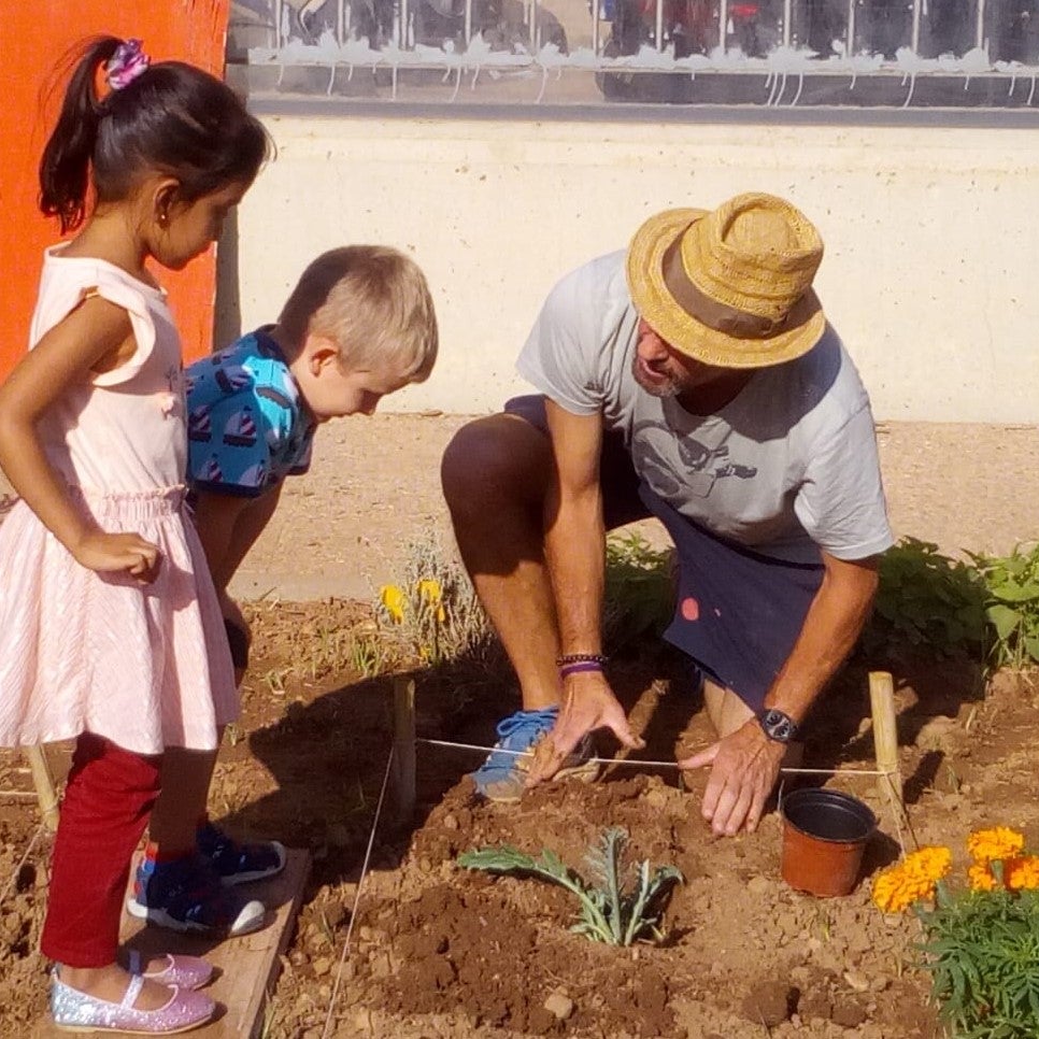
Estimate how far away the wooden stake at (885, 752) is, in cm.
361.7
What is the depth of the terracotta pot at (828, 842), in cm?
343.9
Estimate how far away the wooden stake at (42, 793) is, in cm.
346.5
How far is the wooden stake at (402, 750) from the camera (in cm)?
359.2
